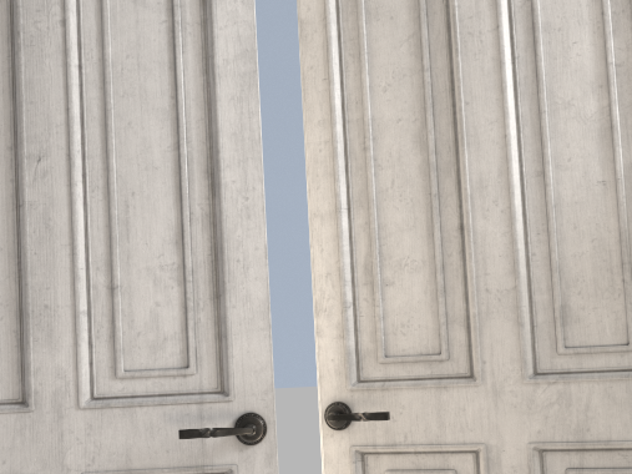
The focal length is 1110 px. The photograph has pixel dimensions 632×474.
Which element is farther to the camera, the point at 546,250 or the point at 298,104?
the point at 298,104

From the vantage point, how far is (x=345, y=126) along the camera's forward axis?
10.4ft

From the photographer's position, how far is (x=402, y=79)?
10.2 feet

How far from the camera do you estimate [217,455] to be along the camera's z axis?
2691 mm

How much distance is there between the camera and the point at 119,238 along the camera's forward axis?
9.07ft

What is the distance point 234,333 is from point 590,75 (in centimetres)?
115

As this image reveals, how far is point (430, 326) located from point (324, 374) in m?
0.33

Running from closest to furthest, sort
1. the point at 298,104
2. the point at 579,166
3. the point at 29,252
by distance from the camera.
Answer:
1. the point at 29,252
2. the point at 579,166
3. the point at 298,104

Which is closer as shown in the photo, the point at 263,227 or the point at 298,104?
the point at 263,227

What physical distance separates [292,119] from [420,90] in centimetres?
4027

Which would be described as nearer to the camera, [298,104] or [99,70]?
[99,70]

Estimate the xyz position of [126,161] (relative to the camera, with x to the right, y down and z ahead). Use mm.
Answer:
(-479, -190, 2785)

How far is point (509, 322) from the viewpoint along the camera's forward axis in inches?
115

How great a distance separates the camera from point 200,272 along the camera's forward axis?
2758mm

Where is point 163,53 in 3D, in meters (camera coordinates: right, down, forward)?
(-0.39, -0.47, 2.82)

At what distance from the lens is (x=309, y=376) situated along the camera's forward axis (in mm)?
44088

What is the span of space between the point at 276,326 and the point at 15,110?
41480mm

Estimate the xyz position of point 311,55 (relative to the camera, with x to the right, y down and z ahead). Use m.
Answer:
(-0.01, -0.52, 3.20)

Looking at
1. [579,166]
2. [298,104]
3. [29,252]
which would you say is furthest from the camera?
[298,104]

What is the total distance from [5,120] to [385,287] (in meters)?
1.11

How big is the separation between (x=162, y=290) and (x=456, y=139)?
3.00ft

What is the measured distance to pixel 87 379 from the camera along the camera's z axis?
2713 mm

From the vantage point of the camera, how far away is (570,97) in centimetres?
294
